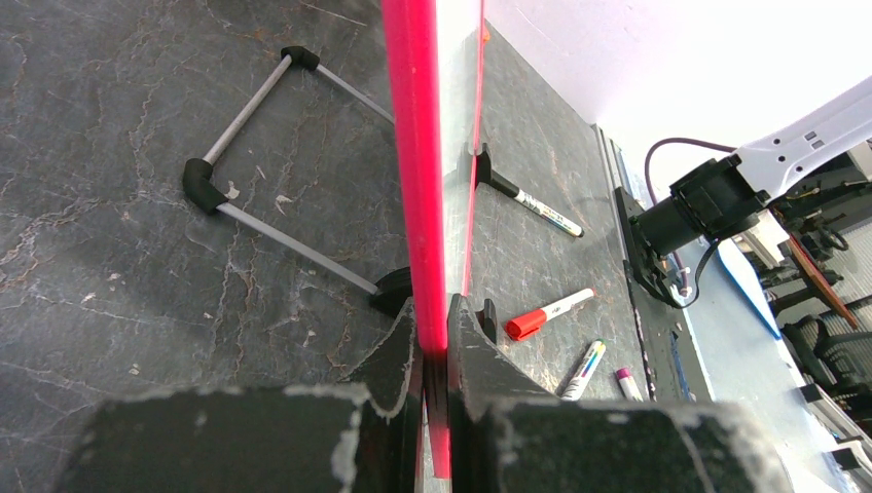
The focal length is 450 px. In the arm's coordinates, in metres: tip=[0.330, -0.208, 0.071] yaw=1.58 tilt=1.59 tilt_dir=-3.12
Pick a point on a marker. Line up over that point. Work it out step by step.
Marker: pixel (579, 380)
Spot straight below the gripper: (339, 378)
Error right in the image ≈ 0.171 m
Error up in the image ≈ 0.044 m
Image right, in the arm's axes = (cos(yaw), sin(yaw)) = (cos(1.58), sin(1.58)) = (-0.009, 1.000)
Image up, in the arm's axes = (-sin(yaw), cos(yaw)) = (-1.000, -0.009)
Move = error right × image right + error up × image up = 0.171 × (-0.009, 1.000) + 0.044 × (-1.000, -0.009) = (-0.046, 0.171) m
Target = tip + move = (0.330, -0.208) + (-0.046, 0.171) = (0.284, -0.037) m
Distance to move = √((-0.046)² + 0.171²) = 0.177 m
Lined up to begin with (within 0.02 m)? 0.177 ≥ 0.02, so no
